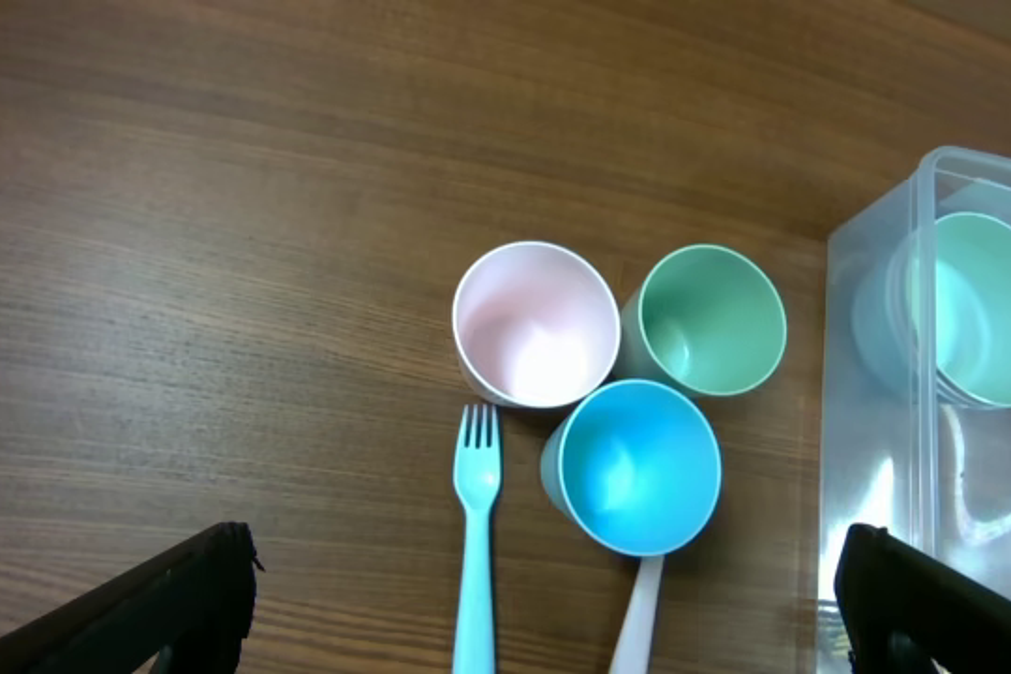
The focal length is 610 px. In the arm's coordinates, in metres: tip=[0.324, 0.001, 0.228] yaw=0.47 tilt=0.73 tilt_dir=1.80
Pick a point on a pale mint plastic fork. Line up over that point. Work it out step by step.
Pale mint plastic fork: pixel (480, 461)
Going straight down, the gripper lands at: (450, 510)
Gap right in the image ≈ 0.014 m
Gap up in the image ≈ 0.025 m
Image right, in the arm's axes = (cos(yaw), sin(yaw)) = (cos(0.47), sin(0.47)) = (0.892, 0.453)
Image up, in the arm's axes = (-sin(yaw), cos(yaw)) = (-0.453, 0.892)
Move = gap right × image right + gap up × image up = 0.014 × (0.892, 0.453) + 0.025 × (-0.453, 0.892) = (0.001, 0.029) m
New position = tip + move = (0.324, 0.001) + (0.001, 0.029) = (0.325, 0.030) m
Distance to move = √(0.001² + 0.029²) = 0.029 m
Lined up before moving (within 0.02 m)? 0.029 ≥ 0.02, so no
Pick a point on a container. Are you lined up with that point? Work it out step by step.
Container: pixel (991, 485)
Going straight down, the gripper lands at: (450, 510)
Gap right in the image ≈ 0.360 m
Gap up in the image ≈ 0.016 m
Image right, in the arm's axes = (cos(yaw), sin(yaw)) = (cos(0.47), sin(0.47)) = (0.892, 0.453)
Image up, in the arm's axes = (-sin(yaw), cos(yaw)) = (-0.453, 0.892)
Move = gap right × image right + gap up × image up = 0.360 × (0.892, 0.453) + 0.016 × (-0.453, 0.892) = (0.314, 0.177) m
New position = tip + move = (0.324, 0.001) + (0.314, 0.177) = (0.638, 0.178) m
Distance to move = √(0.314² + 0.177²) = 0.360 m
Lined up (within 0.02 m)? 0.360 ≥ 0.02, so no
